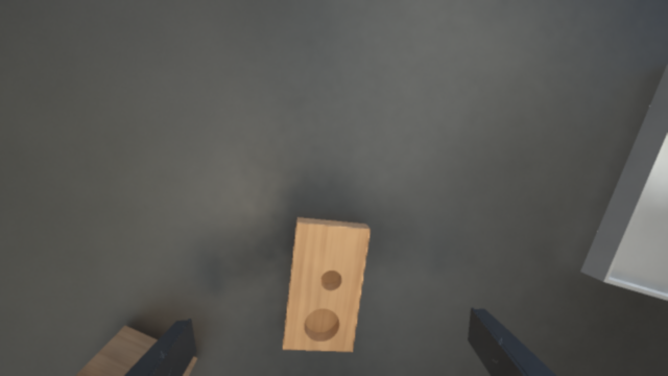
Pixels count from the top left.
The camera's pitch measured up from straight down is 10°.
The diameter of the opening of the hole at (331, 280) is 11 mm.
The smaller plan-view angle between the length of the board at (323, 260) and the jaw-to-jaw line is 81°.
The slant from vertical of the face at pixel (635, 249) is 90°.
